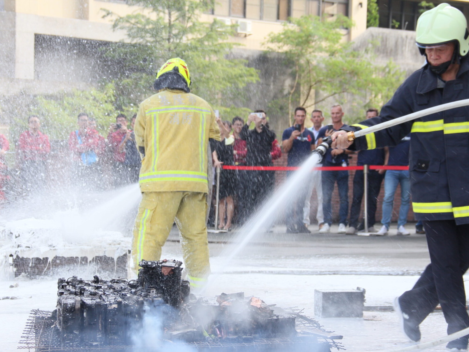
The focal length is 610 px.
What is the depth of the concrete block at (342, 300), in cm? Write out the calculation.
Edge pixels: (314, 301), (364, 301)
True size: about 36.9 cm
Apparent size = 364 - 314 = 50 px
Depth = focal length * true size / apparent size = 610 * 36.9 / 50 = 450.2 cm
